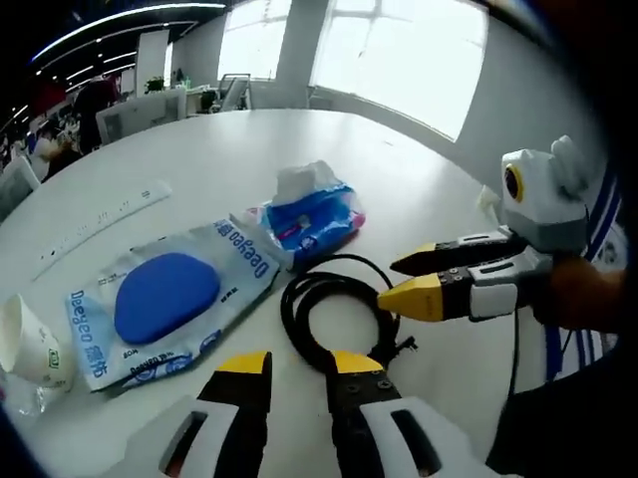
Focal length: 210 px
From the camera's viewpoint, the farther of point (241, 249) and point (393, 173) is point (393, 173).
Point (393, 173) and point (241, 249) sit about 395 mm from each other.
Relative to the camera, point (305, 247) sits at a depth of 219 mm.
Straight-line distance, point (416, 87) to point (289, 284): 2318 mm.
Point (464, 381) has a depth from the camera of 155 mm.
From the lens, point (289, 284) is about 205 mm away.
